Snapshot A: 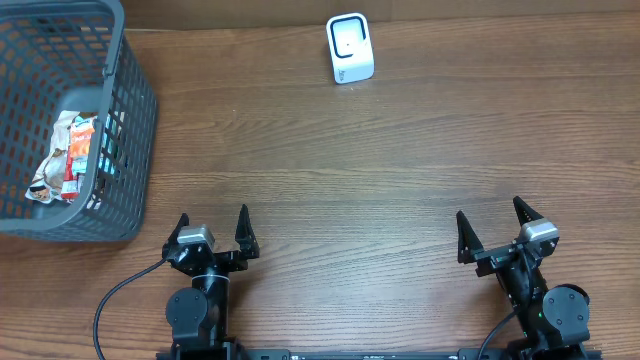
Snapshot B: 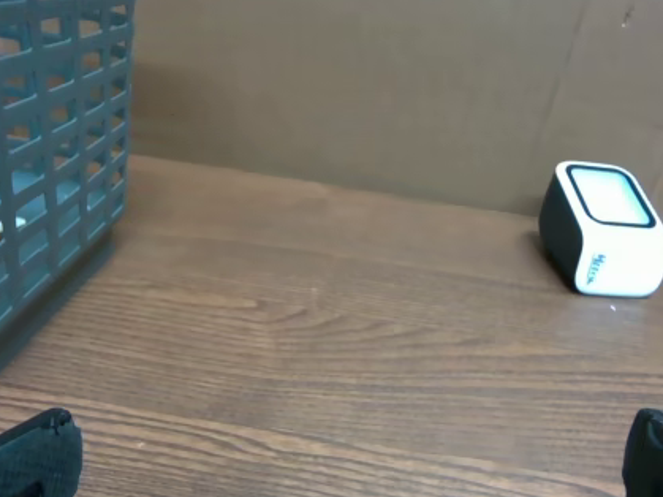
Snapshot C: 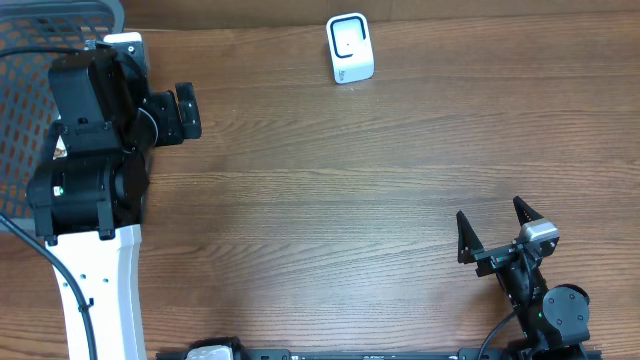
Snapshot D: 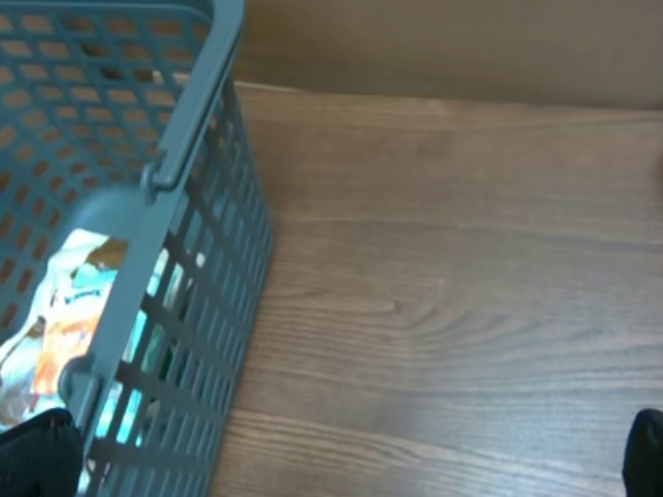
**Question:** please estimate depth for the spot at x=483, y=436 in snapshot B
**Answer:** 0.314 m.

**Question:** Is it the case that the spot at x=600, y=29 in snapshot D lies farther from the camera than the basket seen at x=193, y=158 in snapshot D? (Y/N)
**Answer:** Y.

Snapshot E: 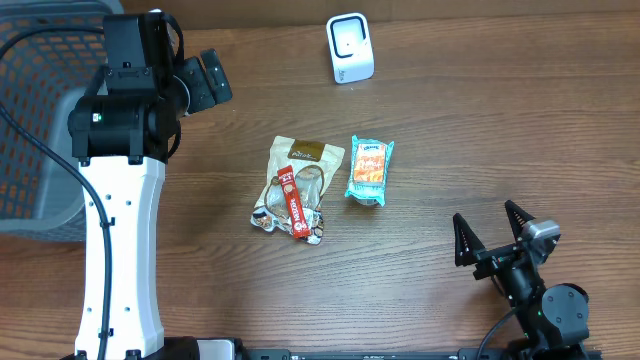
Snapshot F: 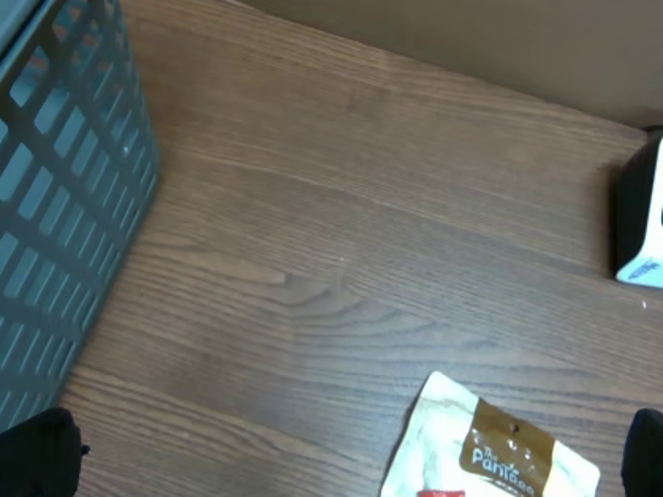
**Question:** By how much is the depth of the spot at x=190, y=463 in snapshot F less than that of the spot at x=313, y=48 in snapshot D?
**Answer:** 0.214 m.

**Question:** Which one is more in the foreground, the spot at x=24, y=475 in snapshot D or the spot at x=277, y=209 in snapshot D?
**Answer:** The spot at x=24, y=475 in snapshot D.

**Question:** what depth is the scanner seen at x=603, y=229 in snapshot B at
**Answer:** 0.457 m.

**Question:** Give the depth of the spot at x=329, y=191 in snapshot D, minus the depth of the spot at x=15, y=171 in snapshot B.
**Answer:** 0.274 m.

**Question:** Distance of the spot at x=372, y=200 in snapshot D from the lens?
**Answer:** 0.547 m.

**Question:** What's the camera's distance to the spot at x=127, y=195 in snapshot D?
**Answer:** 0.551 m.

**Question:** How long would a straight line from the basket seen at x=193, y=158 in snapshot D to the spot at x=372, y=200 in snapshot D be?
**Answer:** 0.311 m.

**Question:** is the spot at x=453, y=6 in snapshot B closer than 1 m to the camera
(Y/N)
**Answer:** Y.

